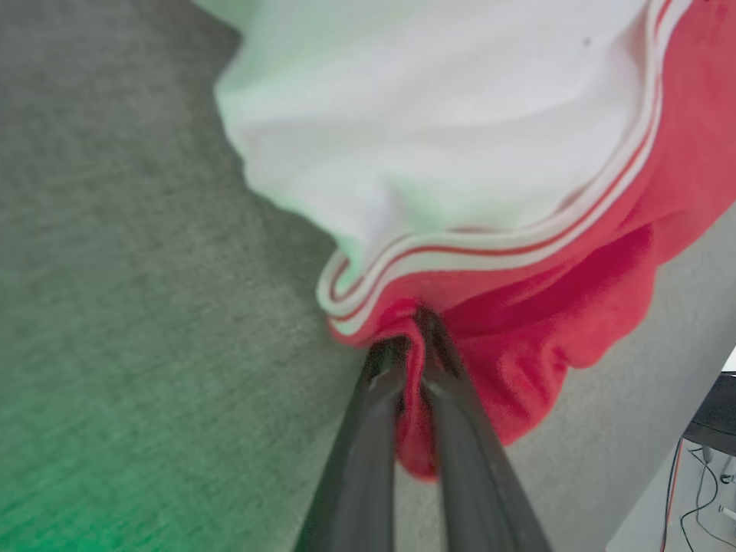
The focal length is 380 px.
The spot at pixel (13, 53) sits 2.6 in from the camera.
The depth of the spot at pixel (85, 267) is 2.9 in.
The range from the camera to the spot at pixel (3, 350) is 2.8 in.
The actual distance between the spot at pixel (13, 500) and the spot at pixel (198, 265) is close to 2.1 in.
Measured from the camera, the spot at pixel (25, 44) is 2.7 in away.
